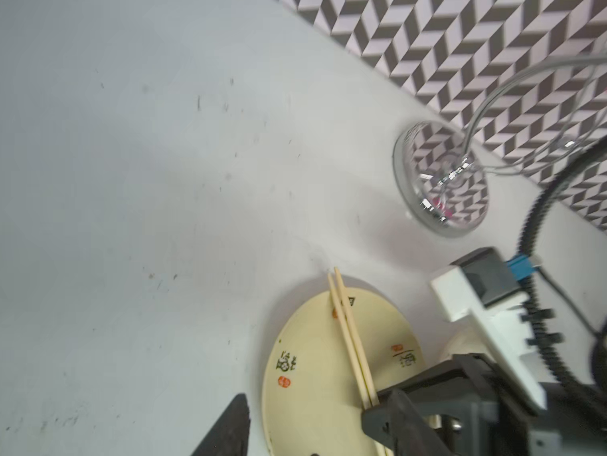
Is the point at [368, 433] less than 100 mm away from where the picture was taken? no
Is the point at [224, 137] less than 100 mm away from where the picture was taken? no
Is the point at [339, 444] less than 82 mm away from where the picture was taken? no
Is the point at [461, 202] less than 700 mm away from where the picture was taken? yes
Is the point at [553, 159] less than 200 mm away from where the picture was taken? no
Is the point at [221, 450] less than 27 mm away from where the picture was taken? no
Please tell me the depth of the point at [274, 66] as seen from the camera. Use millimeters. approx. 341 mm
